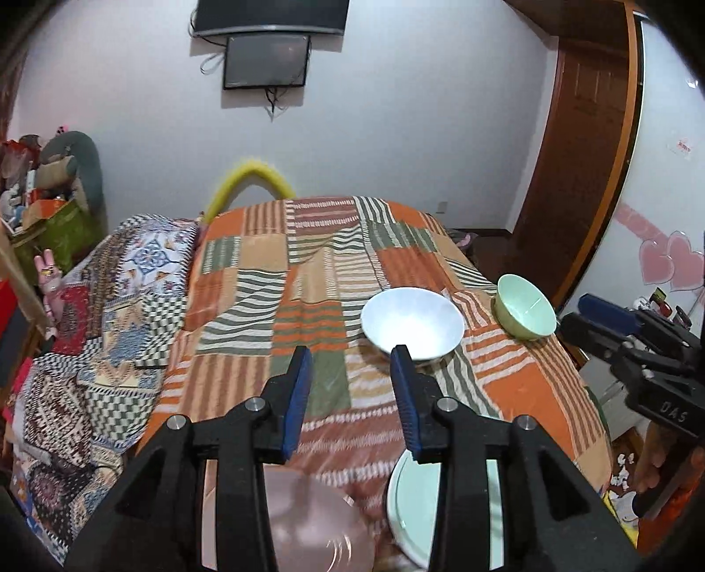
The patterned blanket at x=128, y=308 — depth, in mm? Around 462 mm
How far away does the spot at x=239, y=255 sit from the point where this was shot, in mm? Around 604 mm
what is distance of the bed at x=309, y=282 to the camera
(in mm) Around 519 mm
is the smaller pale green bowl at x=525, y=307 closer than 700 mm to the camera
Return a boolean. True
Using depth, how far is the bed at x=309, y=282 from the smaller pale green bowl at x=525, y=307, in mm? Around 435 mm
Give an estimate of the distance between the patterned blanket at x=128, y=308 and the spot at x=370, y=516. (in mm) Around 623 mm
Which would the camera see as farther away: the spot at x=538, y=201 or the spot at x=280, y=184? The spot at x=538, y=201
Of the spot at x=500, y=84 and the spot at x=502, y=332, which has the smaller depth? The spot at x=502, y=332
